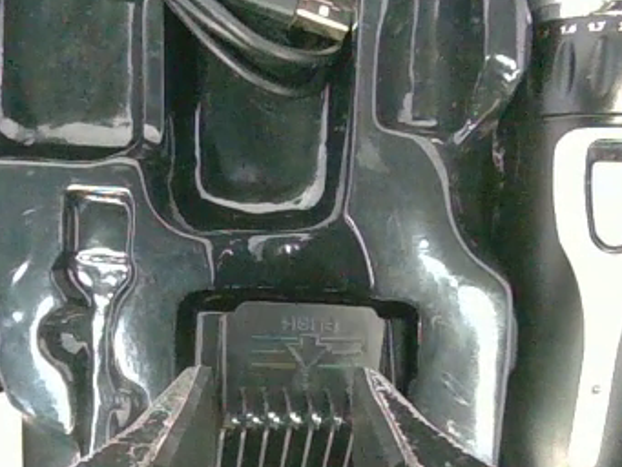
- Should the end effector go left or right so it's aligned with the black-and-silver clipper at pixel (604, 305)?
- Hmm, right.
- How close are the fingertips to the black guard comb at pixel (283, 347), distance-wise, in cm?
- approx 1.0cm
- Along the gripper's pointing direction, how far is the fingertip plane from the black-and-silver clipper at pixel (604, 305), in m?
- Looks like 0.014m.
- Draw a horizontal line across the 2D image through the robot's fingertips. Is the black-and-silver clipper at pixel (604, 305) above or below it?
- In the 2D image, the black-and-silver clipper at pixel (604, 305) is above the robot's fingertips.
